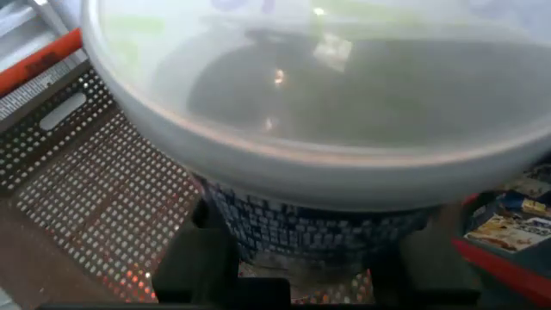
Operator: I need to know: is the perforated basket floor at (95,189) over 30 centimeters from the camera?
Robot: Yes
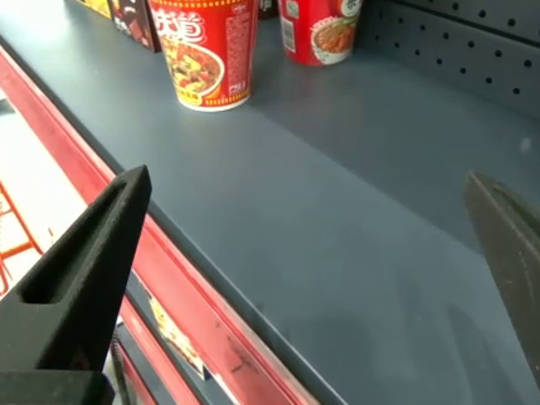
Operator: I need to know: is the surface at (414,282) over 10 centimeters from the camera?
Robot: Yes
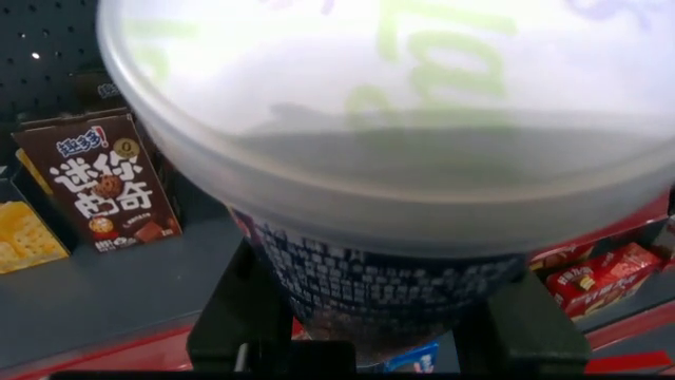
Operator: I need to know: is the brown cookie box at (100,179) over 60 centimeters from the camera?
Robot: No
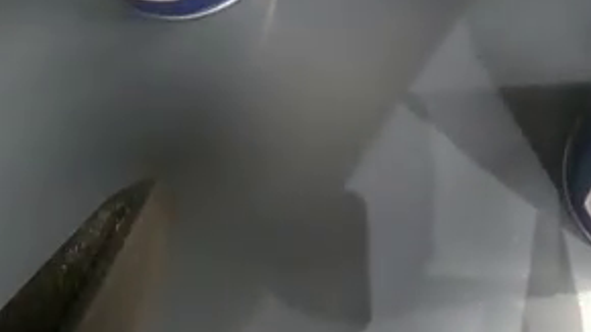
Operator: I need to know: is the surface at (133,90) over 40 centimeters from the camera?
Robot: No
